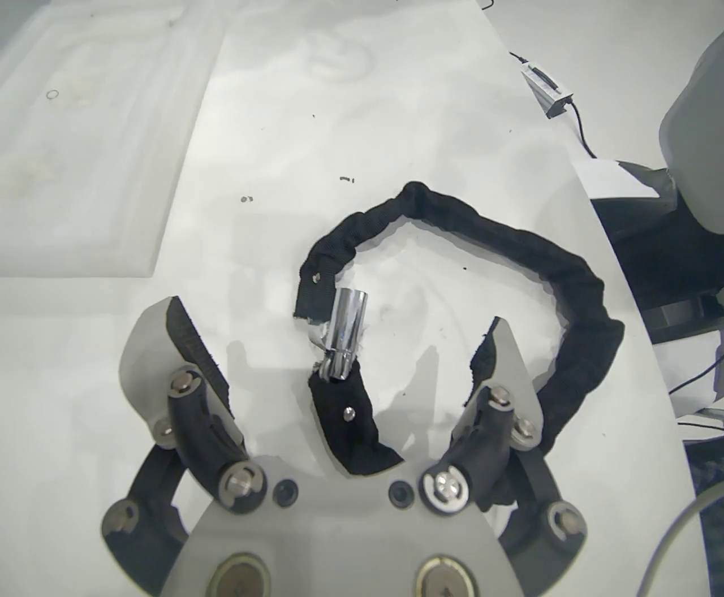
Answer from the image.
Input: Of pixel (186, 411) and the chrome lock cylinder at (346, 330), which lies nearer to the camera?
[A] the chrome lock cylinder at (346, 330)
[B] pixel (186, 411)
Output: B
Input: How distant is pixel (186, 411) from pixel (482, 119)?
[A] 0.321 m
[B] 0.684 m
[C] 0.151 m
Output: A
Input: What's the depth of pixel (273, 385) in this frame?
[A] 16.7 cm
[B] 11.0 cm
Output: A
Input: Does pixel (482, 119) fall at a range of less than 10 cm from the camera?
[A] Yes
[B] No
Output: B
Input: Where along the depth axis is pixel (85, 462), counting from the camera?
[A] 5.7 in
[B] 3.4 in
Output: A
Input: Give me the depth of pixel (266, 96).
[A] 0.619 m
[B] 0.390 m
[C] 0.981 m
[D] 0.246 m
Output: D
